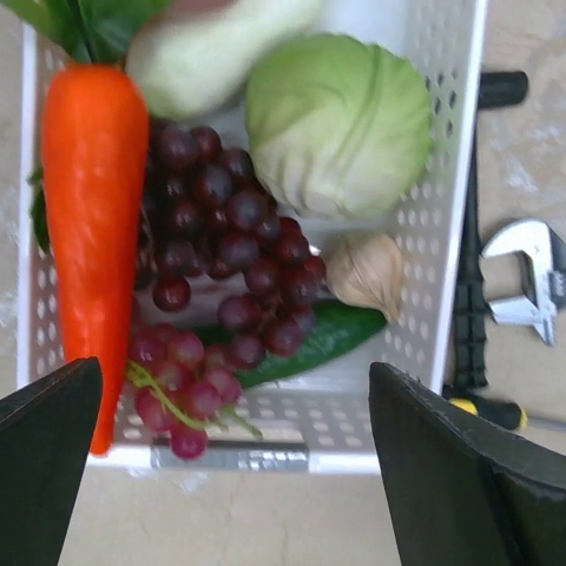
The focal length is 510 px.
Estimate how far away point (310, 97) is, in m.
0.230
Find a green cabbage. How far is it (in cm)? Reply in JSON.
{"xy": [337, 94], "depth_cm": 22.9}
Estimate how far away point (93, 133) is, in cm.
20.6
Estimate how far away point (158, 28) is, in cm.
24.9
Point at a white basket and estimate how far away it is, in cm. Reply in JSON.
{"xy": [309, 413], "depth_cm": 30.4}
